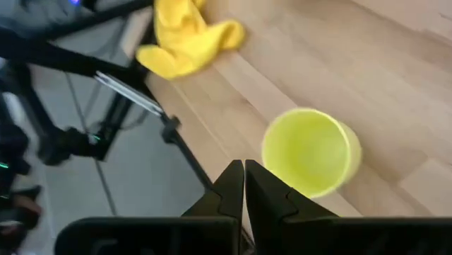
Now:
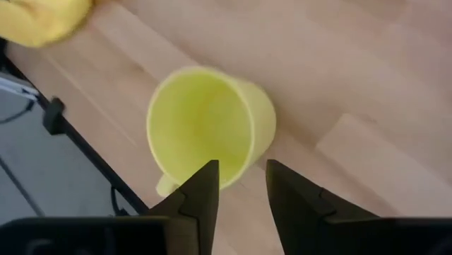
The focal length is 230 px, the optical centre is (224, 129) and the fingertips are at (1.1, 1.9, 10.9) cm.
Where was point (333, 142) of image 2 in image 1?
[416, 182]
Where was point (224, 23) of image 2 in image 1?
[323, 75]
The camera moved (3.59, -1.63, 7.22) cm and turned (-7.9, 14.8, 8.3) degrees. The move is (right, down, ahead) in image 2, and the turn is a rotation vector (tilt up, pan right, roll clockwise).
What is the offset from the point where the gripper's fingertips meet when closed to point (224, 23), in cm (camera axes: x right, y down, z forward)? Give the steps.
Match in image 1: (323, 75)
Lens distortion: small
Corrected for the turn = (323, 75) rotated by (7.9, -14.8, -8.3) degrees = (251, 36)
Shift in x = 251 - 224 = 27 px
Pixels from centre = 251 - 224 = 27 px
Depth = (focal length * move right - pixels from centre * move ahead) / shift = (230 * 3.59 - 27 * 7.22) / 27 = (825.7 - 194.94) / 27 = 630.76 / 27 = 23.4 cm
Right of the camera = (x - centre x) * depth / focal length = (224 - 224) * 23.4 / 230 = 0.0 cm
Down from the camera = (y - centre y) * depth / focal length = (23 - 129) * 23.4 / 230 = -10.8 cm
From the fingertips = (right, down, depth) - fingertips = (0.0, -10.8, 23.4) - (1.1, 1.9, 10.9) = (-1.1, -12.7, 12.5) cm
If I closed now, would that point be between the fingertips? no
